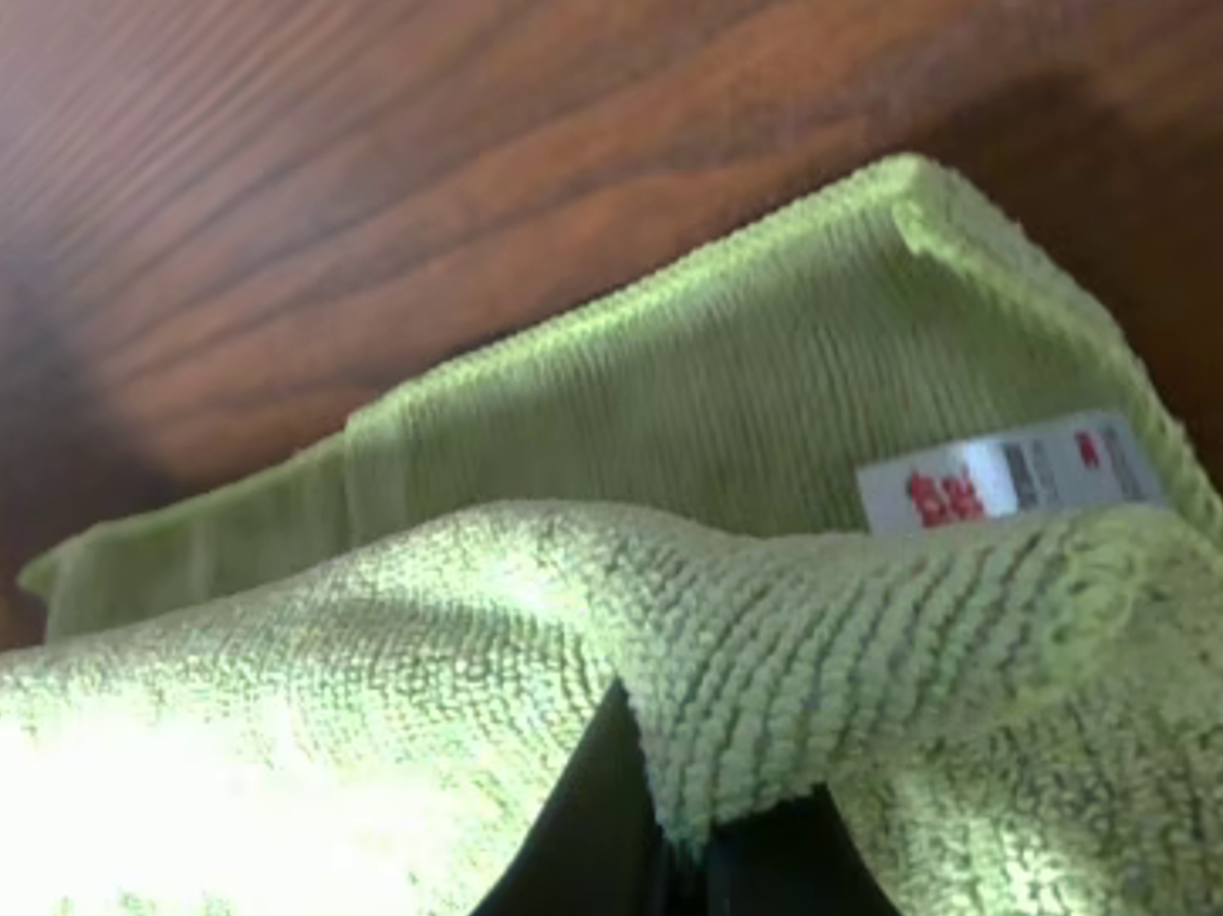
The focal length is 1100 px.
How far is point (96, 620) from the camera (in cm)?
26.3
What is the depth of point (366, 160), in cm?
21.8
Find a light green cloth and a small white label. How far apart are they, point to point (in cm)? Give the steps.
Light green cloth: at (241, 772), depth ≈ 17.1 cm
Small white label: at (1069, 464), depth ≈ 12.1 cm
Difference in the image plane ≈ 12.4 cm
Depth difference = 17.1 - 12.1 = 5.0 cm
Total distance = √(difference in the image plane² + depth difference²) = √(12.4² + 5.0²) = 13.4 cm
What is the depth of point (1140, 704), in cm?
9.8
